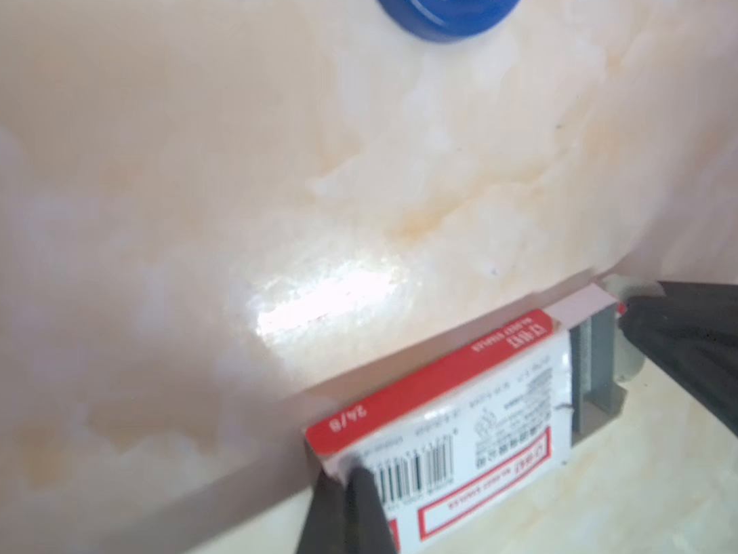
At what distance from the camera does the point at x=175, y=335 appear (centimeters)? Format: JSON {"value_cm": 8.0}
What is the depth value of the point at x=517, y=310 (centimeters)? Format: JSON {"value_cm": 12.2}
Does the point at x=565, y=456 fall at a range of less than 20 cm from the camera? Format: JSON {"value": true}
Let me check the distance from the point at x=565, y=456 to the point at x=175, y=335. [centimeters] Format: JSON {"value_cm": 10.7}
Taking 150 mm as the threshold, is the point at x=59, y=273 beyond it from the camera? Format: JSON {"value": false}
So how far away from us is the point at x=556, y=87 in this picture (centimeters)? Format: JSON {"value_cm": 10.5}
